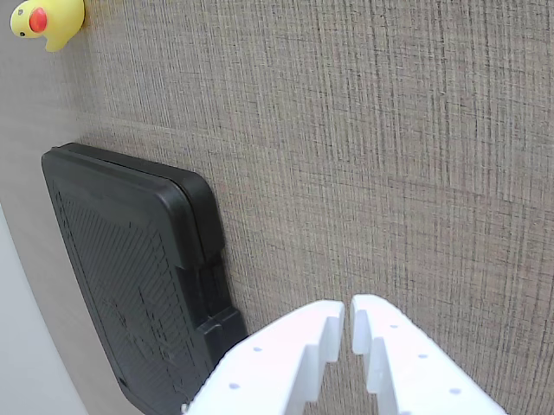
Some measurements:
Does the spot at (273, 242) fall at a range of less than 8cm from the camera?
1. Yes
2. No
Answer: 2
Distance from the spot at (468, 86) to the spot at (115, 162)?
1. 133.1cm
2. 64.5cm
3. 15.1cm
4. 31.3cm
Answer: 3
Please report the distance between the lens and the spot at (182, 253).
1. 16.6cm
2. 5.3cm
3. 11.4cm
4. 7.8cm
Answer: 1
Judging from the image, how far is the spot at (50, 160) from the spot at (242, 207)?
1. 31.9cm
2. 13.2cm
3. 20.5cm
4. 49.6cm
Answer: 2
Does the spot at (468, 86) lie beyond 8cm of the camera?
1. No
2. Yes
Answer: 2
